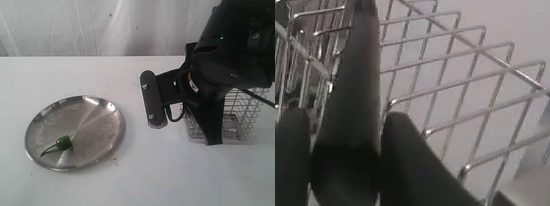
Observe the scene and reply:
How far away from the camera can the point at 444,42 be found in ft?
1.429

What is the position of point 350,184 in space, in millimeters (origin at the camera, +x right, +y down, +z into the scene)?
(-13, 17, 105)

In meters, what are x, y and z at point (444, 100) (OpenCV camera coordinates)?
(0.032, -0.002, 0.499)

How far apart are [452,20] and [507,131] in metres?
0.240

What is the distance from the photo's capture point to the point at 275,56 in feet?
1.016

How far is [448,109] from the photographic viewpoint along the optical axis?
1.683 feet

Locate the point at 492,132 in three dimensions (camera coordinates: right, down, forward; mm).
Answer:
(92, 34, 599)

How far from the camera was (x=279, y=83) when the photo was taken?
12.86 inches

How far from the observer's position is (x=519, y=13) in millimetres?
475

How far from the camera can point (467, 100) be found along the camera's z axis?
1.718 ft

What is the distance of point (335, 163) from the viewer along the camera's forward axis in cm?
10.4

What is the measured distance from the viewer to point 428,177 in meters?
0.088

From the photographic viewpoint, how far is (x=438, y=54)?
17.23 inches
